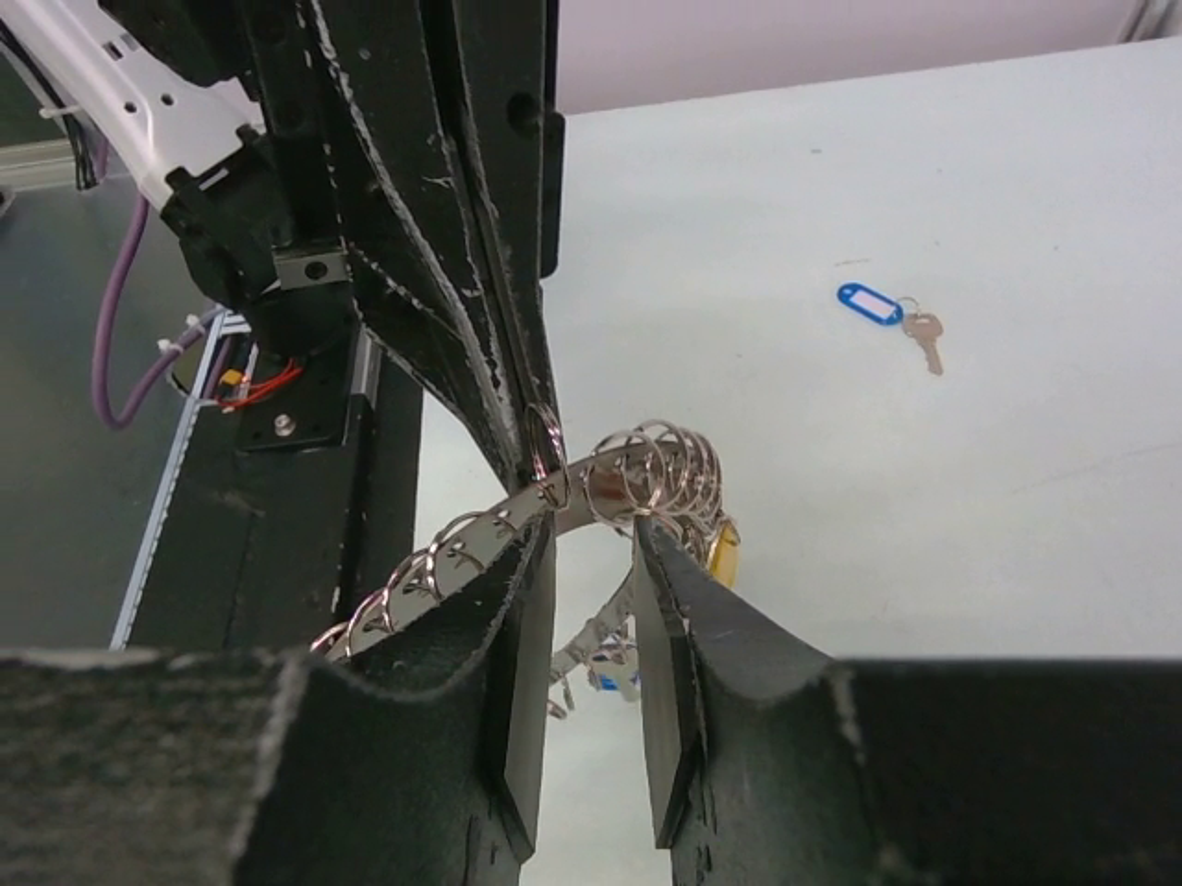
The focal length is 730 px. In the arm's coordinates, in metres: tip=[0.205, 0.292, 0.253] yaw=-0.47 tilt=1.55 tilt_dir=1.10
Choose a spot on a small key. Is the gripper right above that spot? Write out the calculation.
Small key: pixel (920, 327)
Where the gripper would land: (632, 792)
Gap right in the picture ~ 0.202 m
Gap up in the picture ~ 0.281 m
Picture right, in the arm's axes = (cos(yaw), sin(yaw)) = (cos(-0.47), sin(-0.47)) = (0.892, -0.453)
Picture up, in the arm's axes = (-sin(yaw), cos(yaw)) = (0.453, 0.892)
Move = gap right * picture right + gap up * picture up = 0.202 * (0.892, -0.453) + 0.281 * (0.453, 0.892) = (0.307, 0.159) m
Goal = tip + move = (0.205, 0.292) + (0.307, 0.159) = (0.512, 0.451) m
Distance to move = sqrt(0.307**2 + 0.159**2) = 0.346 m
Lined up (within 0.02 m)? 0.346 >= 0.02, so no
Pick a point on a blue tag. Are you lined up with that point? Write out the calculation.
Blue tag: pixel (880, 309)
Where the gripper would land: (632, 792)
Gap right in the picture ~ 0.179 m
Gap up in the picture ~ 0.299 m
Picture right, in the arm's axes = (cos(yaw), sin(yaw)) = (cos(-0.47), sin(-0.47)) = (0.892, -0.453)
Picture up, in the arm's axes = (-sin(yaw), cos(yaw)) = (0.453, 0.892)
Move = gap right * picture right + gap up * picture up = 0.179 * (0.892, -0.453) + 0.299 * (0.453, 0.892) = (0.295, 0.186) m
Goal = tip + move = (0.205, 0.292) + (0.295, 0.186) = (0.500, 0.478) m
Distance to move = sqrt(0.295**2 + 0.186**2) = 0.349 m
Lined up (within 0.02 m)? 0.349 >= 0.02, so no
